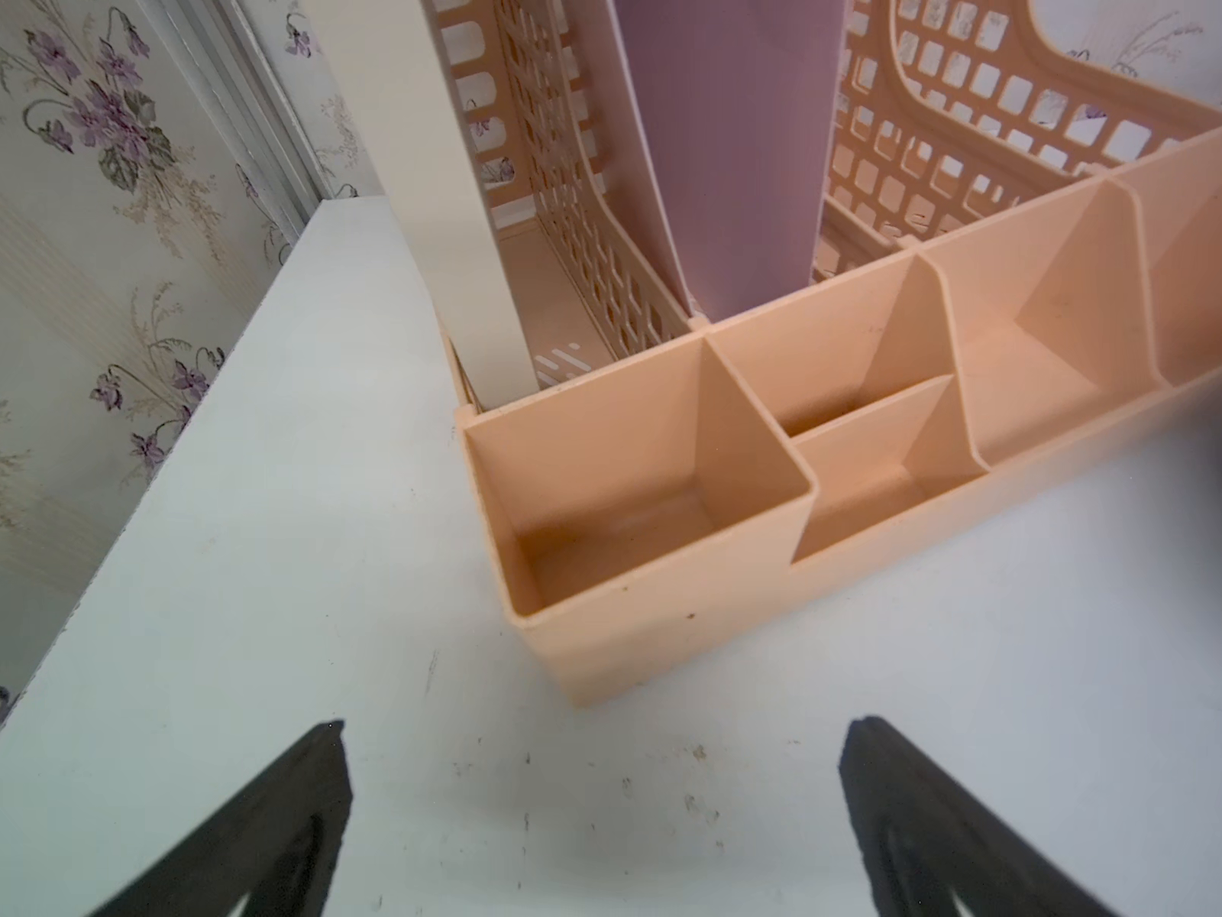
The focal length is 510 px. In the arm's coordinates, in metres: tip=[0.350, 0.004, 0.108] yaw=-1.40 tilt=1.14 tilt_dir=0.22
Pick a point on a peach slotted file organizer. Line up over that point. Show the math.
Peach slotted file organizer: pixel (724, 475)
Where the gripper would land: (639, 807)
Error right in the picture ≈ 0.038 m
Error up in the picture ≈ 0.088 m
Picture right, in the arm's axes = (cos(yaw), sin(yaw)) = (cos(-1.40), sin(-1.40)) = (0.170, -0.985)
Picture up, in the arm's axes = (-sin(yaw), cos(yaw)) = (0.985, 0.170)
Move = error right · picture right + error up · picture up = 0.038 · (0.170, -0.985) + 0.088 · (0.985, 0.170) = (0.093, -0.022) m
New position = tip + move = (0.350, 0.004) + (0.093, -0.022) = (0.443, -0.018) m
Length of the move = √(0.093² + (-0.022)²) = 0.096 m
Lined up already (within 0.02 m)? 0.096 ≥ 0.02, so no
